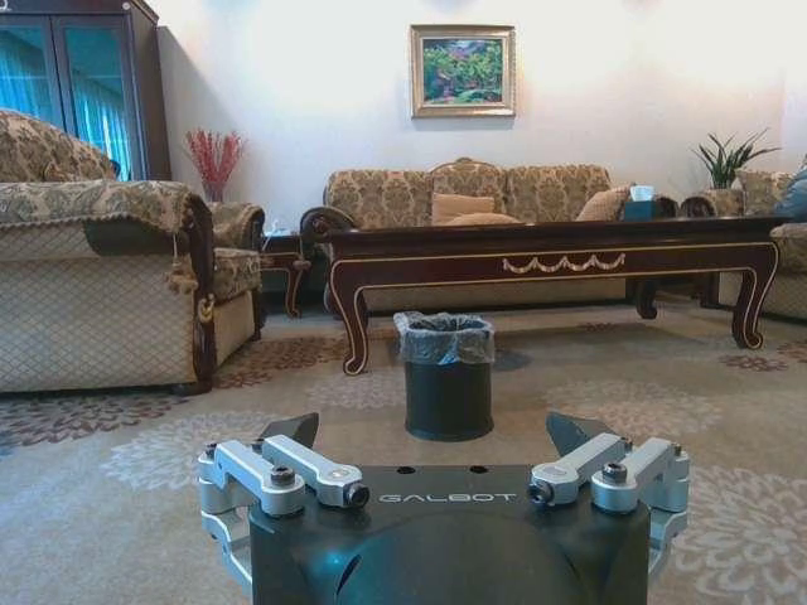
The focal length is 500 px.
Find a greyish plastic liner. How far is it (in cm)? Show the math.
Location: (441, 339)
Endpoints: (400, 338), (493, 338)
Apparent size = 493 - 400 = 93 px
Real size ~ 22.3 cm
Depth = focal length * real size / apparent size = 500 * 22.3 / 93 = 119.9 cm
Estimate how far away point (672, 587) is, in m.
0.672
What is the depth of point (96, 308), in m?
1.522
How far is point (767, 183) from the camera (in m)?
2.630
